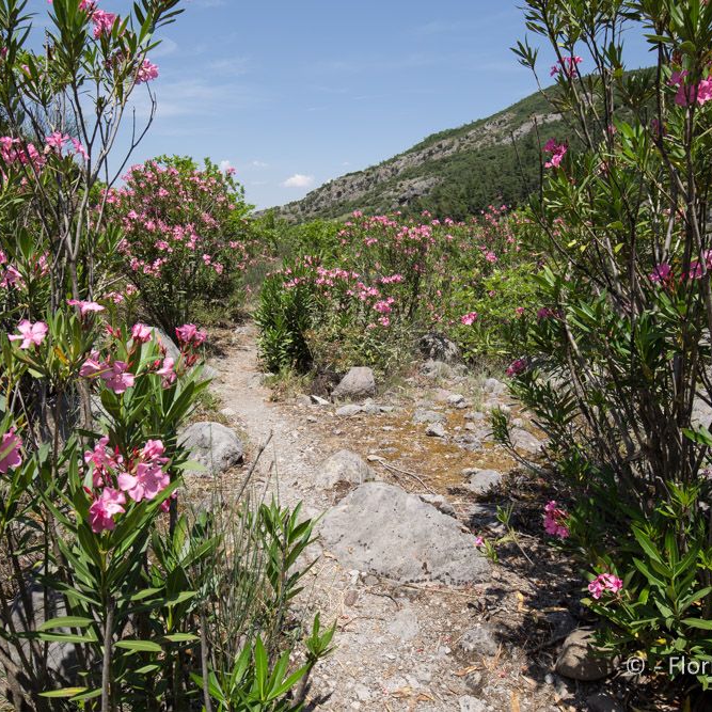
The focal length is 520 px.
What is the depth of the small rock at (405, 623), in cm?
243.9
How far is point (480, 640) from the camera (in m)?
2.30
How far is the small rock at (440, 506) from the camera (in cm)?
333.8
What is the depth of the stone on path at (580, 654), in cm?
201.0
